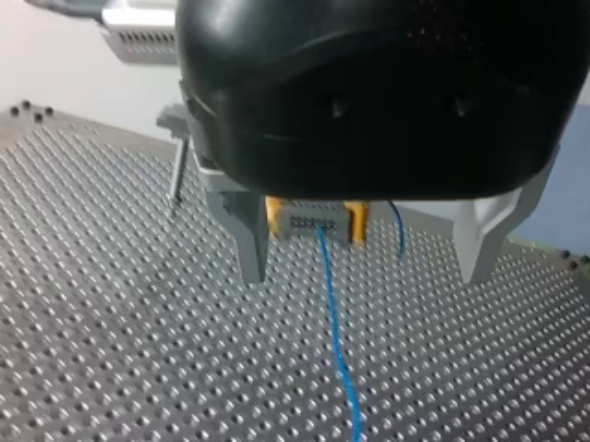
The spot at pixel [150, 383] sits 40.4 cm from the camera.
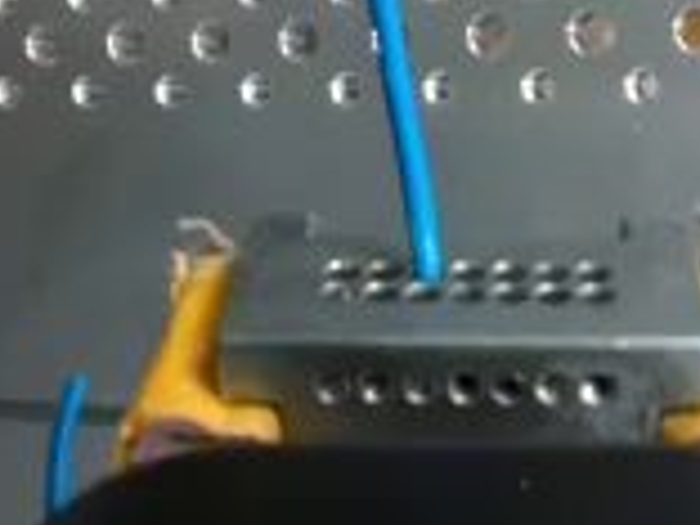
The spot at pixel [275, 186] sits 28.5 cm from the camera.
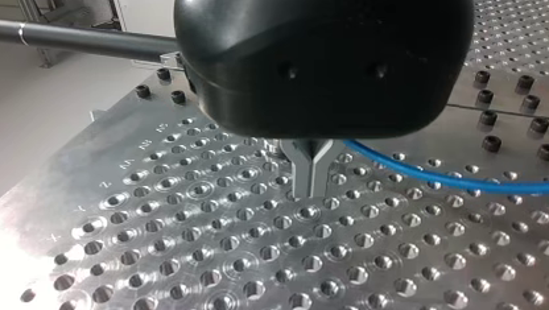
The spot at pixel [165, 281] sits 16.9 cm from the camera.
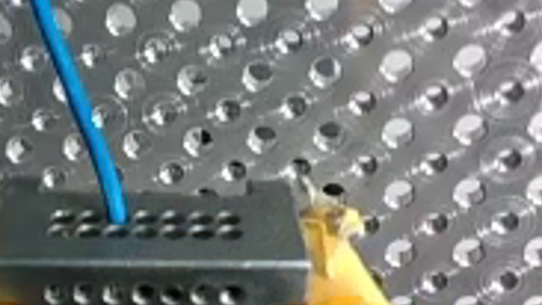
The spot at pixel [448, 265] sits 28.5 cm from the camera.
